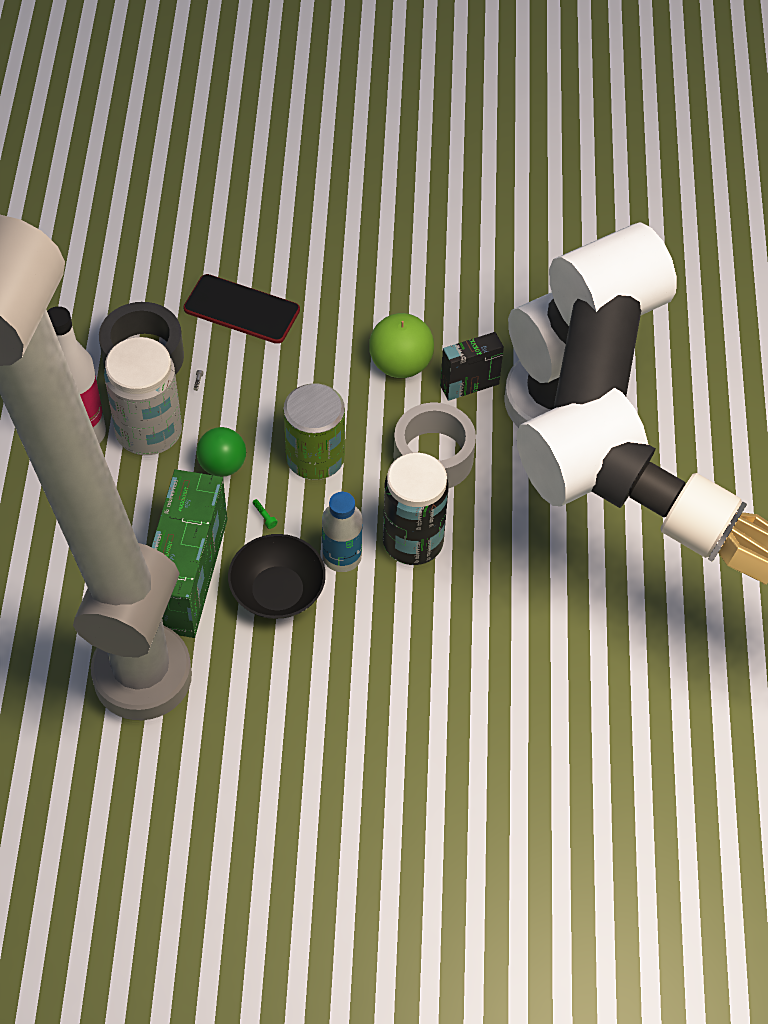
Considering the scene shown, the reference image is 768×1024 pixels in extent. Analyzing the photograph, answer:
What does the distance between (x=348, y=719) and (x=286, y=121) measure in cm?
95.6

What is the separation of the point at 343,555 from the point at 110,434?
36.1 centimetres

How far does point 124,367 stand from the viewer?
2125 millimetres

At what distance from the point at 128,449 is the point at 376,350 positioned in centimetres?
33.8

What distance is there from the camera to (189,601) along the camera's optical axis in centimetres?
201.6

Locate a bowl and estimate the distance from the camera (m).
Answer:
(276, 576), 2.134 m

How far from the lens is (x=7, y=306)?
145.1 cm

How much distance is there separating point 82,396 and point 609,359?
0.65m

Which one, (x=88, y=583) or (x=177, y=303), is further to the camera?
(x=177, y=303)

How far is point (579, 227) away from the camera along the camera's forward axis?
2.45 metres

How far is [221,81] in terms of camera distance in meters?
2.59

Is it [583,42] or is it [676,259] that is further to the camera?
[583,42]

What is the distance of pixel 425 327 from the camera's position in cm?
226.6

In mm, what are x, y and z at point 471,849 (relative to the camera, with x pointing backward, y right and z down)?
(-1954, 97, 373)

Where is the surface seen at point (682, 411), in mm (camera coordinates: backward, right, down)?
(-2283, 385, -130)

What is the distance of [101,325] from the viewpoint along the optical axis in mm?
2280

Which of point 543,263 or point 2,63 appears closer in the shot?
point 543,263

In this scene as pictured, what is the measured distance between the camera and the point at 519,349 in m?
2.18
